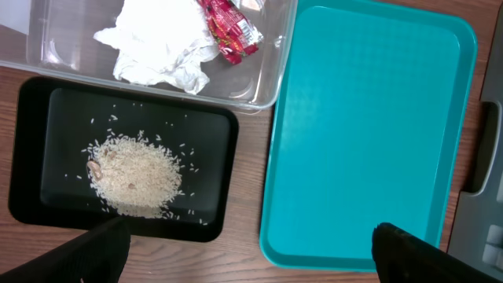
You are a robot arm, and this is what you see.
* **the black tray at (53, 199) L-R distance from jaws:** Left by 28.5 centimetres
* **the black tray forward distance from tips along the gripper's axis:** 21.6 centimetres
* **Wrist image vertical direction from the tool axis for the red wrapper:** Up
* **the white napkin at (161, 38) gripper-relative location:** Left by 11.9 centimetres, up by 4.8 centimetres, forward by 28.6 centimetres
* **the red wrapper L-R distance from jaws:** Left by 1.9 centimetres
* **tool tip to the red wrapper along axis:** 29.8 centimetres
